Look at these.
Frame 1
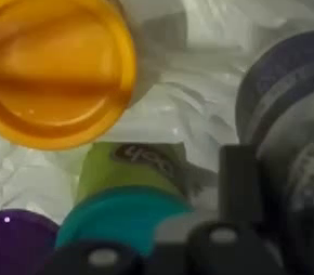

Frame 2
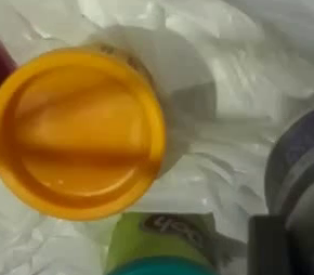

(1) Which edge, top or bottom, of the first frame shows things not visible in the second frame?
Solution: bottom
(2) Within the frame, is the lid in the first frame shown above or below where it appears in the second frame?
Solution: above
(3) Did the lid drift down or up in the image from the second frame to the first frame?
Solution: up
